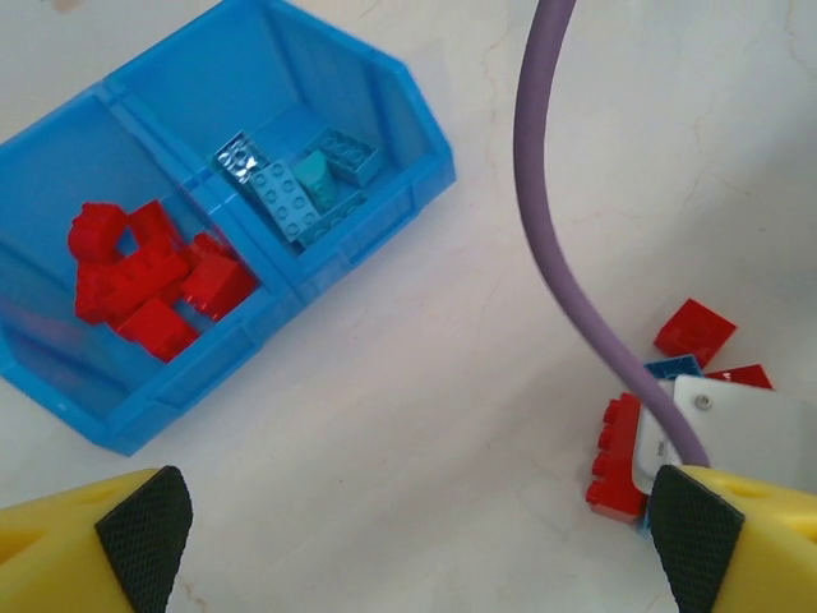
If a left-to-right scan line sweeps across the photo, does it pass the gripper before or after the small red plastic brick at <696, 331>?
Before
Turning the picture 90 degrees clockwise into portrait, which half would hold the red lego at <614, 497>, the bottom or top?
Bottom
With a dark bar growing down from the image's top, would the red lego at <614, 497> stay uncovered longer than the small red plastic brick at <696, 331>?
Yes
